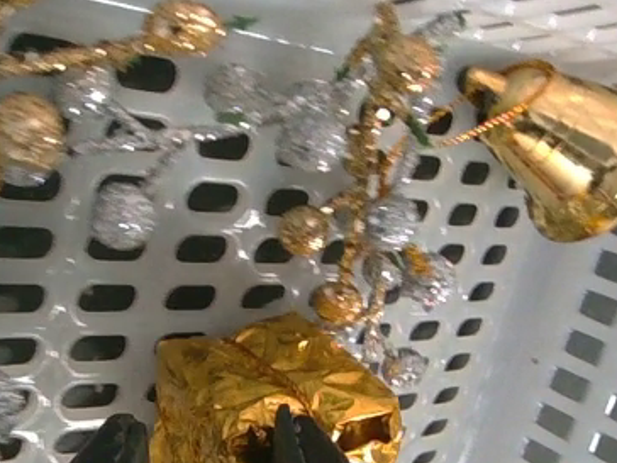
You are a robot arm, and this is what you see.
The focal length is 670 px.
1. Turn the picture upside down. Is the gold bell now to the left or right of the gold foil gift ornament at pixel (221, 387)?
left
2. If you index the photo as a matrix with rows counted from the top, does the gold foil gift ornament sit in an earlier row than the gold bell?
no
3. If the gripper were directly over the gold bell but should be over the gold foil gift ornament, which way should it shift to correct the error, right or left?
left
